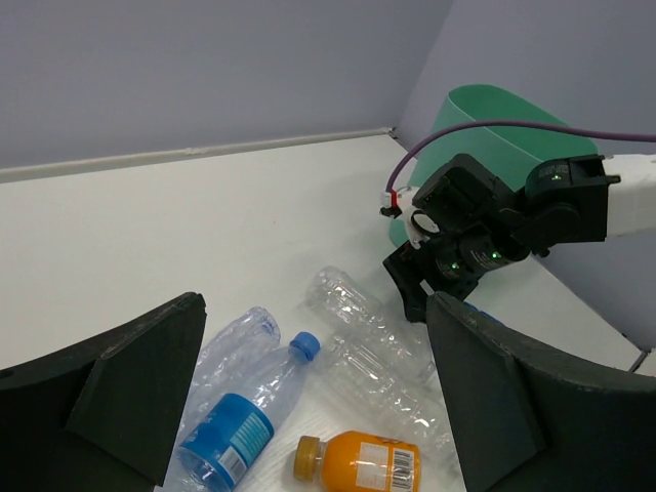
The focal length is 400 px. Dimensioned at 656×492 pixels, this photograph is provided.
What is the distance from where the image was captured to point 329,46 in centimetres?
76.6

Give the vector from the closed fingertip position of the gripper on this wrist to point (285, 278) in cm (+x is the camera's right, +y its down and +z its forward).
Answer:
(-5.9, 2.1, 42.2)

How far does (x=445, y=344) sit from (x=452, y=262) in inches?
12.87

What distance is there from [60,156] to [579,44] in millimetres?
892

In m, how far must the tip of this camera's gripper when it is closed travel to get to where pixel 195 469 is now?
0.280

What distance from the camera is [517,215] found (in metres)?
0.364

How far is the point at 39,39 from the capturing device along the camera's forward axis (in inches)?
19.67

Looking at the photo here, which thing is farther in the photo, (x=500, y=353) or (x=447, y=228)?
(x=447, y=228)

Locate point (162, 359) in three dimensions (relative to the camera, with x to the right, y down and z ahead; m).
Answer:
(-0.047, 0.030, 0.112)

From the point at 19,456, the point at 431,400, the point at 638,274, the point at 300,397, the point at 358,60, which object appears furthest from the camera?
the point at 358,60

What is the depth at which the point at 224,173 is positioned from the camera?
27.75 inches

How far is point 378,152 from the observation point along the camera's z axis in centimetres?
92.8

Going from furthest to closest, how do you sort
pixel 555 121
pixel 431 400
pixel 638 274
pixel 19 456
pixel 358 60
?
pixel 358 60, pixel 638 274, pixel 555 121, pixel 431 400, pixel 19 456

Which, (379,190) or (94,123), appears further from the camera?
(379,190)

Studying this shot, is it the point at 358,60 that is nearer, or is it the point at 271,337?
the point at 271,337

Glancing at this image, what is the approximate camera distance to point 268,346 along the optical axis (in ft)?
1.574

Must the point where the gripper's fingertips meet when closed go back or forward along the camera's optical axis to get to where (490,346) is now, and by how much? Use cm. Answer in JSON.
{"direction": "back", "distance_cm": 5.9}

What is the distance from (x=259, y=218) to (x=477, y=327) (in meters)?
0.569

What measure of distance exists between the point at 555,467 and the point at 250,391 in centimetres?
39.5

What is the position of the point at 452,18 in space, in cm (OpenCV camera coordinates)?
(26.7, -51.1, 87.2)

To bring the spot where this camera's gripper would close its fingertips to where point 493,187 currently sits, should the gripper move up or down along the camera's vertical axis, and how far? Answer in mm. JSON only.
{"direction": "up", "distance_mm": 79}

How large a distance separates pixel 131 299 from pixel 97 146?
310 millimetres

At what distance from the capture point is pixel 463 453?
110 millimetres

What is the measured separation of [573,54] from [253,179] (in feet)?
2.024

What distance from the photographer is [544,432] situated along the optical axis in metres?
0.068

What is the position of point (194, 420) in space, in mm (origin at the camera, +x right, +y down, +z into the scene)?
(-137, 170, 400)

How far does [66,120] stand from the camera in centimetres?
58.4
